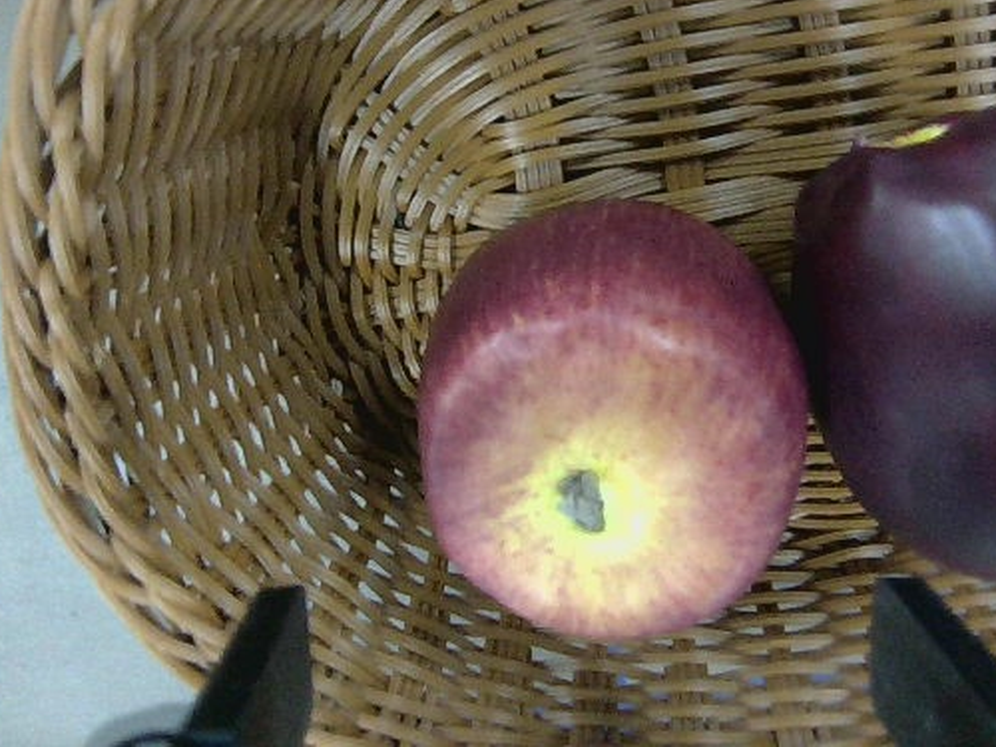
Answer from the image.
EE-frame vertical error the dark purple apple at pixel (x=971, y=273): 6 cm up.
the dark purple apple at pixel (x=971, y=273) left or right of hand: Right.
